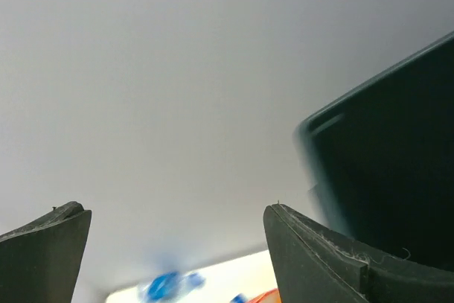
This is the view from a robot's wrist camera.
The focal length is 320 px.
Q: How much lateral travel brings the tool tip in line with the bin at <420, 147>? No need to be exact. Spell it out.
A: Eleven inches right
